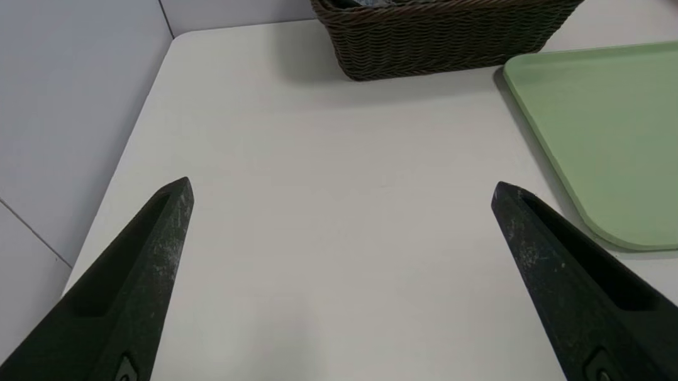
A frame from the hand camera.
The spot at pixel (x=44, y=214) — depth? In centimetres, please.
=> 32.0 cm
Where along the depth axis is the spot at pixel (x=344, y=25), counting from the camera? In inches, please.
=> 16.5 in
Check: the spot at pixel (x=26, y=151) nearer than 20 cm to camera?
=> no
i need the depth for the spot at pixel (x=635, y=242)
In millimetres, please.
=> 306 mm
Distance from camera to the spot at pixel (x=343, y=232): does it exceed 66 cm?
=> no
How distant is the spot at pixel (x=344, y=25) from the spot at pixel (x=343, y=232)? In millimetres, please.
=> 218 mm
